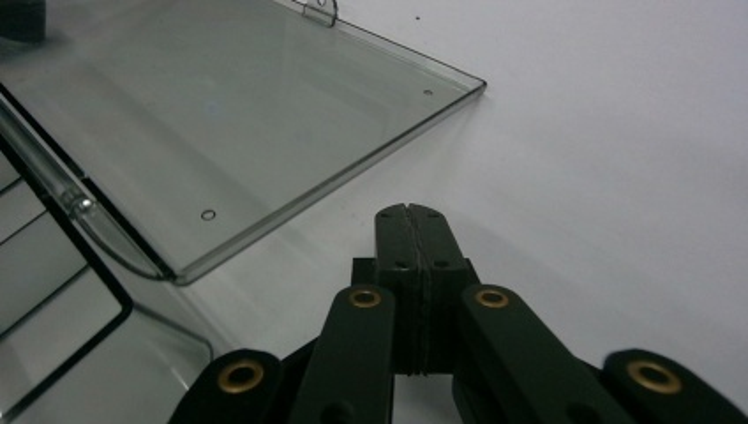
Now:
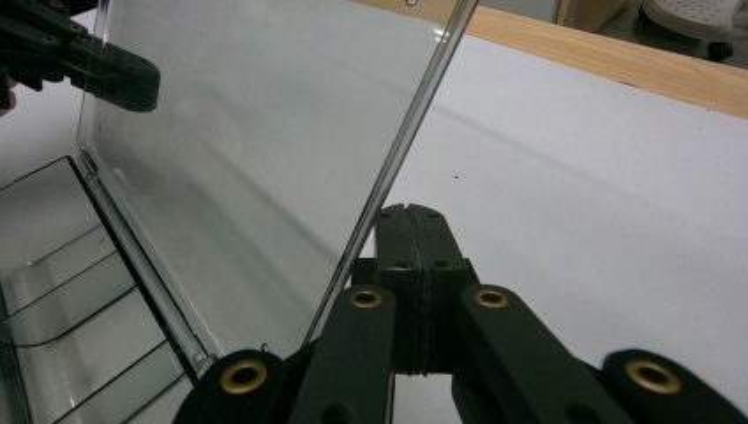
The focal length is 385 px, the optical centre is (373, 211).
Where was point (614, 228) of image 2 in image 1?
[602, 52]
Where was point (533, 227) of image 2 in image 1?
[508, 59]
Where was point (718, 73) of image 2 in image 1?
out of view
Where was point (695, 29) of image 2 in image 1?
out of view
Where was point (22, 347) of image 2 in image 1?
out of view
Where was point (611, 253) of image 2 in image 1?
[599, 77]
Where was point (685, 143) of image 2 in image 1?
out of view
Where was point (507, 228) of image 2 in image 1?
[477, 64]
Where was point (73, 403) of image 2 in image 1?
out of view
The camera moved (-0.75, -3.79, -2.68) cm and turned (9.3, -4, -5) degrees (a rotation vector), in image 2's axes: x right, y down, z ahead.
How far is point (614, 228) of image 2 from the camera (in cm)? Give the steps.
Match in image 1: (602, 52)
Lens distortion: small
Corrected for the turn = (602, 52) rotated by (-9.3, 4, 5) degrees = (638, 137)
Disparity in y = 137 - 228 = -91 px
Pixels from centre = 137 - 211 = -74 px
Depth = (focal length · move down - pixels from centre · move ahead) / disparity = (385 · (-3.79) - (-74) · (-2.68)) / (-91) = (-1459.15 - 198.32) / (-91) = -1657.47 / (-91) = 18.2 cm
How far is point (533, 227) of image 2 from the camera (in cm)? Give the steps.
Match in image 1: (508, 59)
Lens distortion: small
Corrected for the turn = (508, 59) rotated by (-9.3, 4, 5) degrees = (542, 137)
Disparity in y = 137 - 227 = -90 px
Pixels from centre = 137 - 211 = -74 px
Depth = (focal length · move down - pixels from centre · move ahead) / disparity = (385 · (-3.79) - (-74) · (-2.68)) / (-90) = (-1459.15 - 198.32) / (-90) = -1657.47 / (-90) = 18.4 cm
